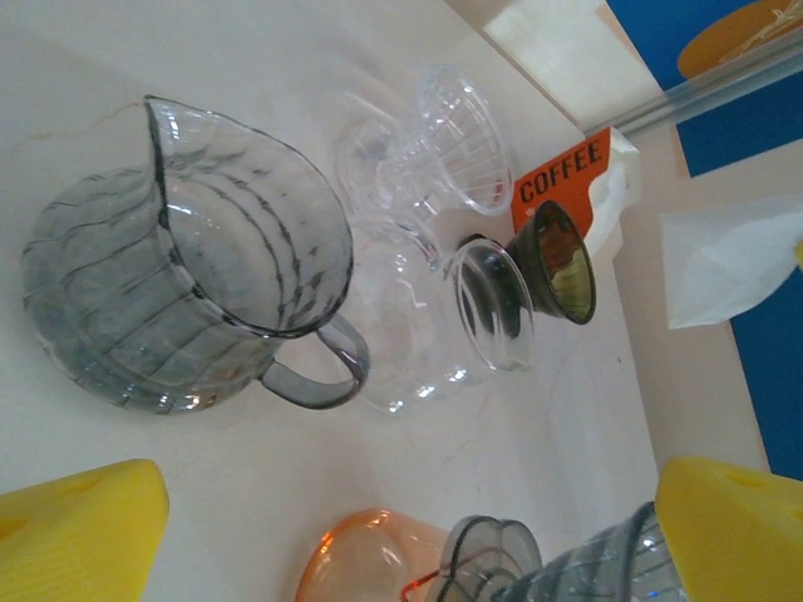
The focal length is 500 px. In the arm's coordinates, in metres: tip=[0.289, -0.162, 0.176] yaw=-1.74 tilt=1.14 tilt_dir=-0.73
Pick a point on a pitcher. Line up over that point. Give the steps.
Pitcher: pixel (171, 272)
Spot straight below the gripper: (100, 506)
Gap right in the image ≈ -0.025 m (measured parallel to the ground, though from here the point appears right of the landing spot)
Gap up in the image ≈ 0.062 m
Image right, in the arm's axes = (cos(yaw), sin(yaw)) = (cos(-1.74), sin(-1.74)) = (-0.168, -0.986)
Image up, in the arm's axes = (-sin(yaw), cos(yaw)) = (0.986, -0.168)
Move = gap right · image right + gap up · image up = -0.025 · (-0.168, -0.986) + 0.062 · (0.986, -0.168) = (0.065, 0.014) m
Target = tip + move = (0.289, -0.162) + (0.065, 0.014) = (0.354, -0.148) m
Distance to move = √(0.065² + 0.014²) = 0.066 m
Already lined up (within 0.02 m)? 0.066 ≥ 0.02, so no
